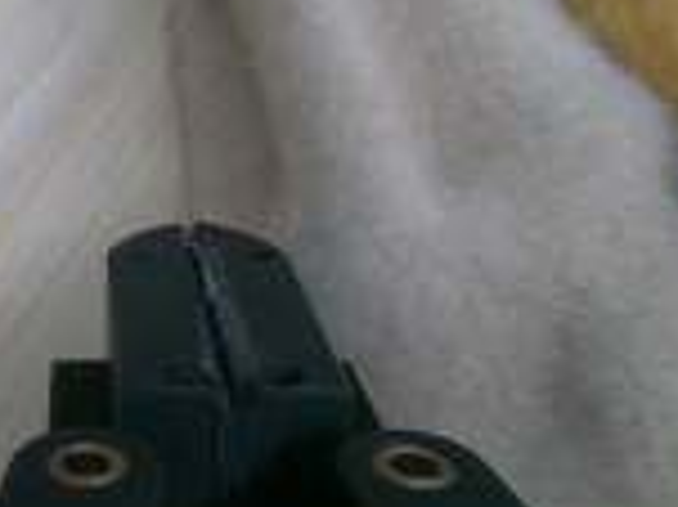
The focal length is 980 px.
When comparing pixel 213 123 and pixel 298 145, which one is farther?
pixel 213 123

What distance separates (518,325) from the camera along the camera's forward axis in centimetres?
9.7

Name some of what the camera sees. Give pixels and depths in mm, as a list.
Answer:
- cream plush mitten (433,226): 103 mm

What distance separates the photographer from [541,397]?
0.309 ft

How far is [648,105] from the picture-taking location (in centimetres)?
10.7

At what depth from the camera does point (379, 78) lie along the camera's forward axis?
111 mm

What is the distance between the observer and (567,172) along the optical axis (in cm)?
10.1

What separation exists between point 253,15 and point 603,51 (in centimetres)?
4.0

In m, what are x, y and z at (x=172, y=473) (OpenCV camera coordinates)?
(-0.013, 0.017, 0.076)

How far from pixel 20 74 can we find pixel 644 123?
80mm

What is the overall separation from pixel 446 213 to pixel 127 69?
2.35 inches

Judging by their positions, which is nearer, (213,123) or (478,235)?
(478,235)

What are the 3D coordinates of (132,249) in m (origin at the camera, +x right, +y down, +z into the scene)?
(-0.020, 0.000, 0.095)

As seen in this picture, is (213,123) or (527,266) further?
(213,123)

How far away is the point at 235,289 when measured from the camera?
0.09 meters

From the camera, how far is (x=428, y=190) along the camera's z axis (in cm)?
10.5

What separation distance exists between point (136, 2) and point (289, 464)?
0.299 ft

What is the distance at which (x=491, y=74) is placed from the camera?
10.9 cm
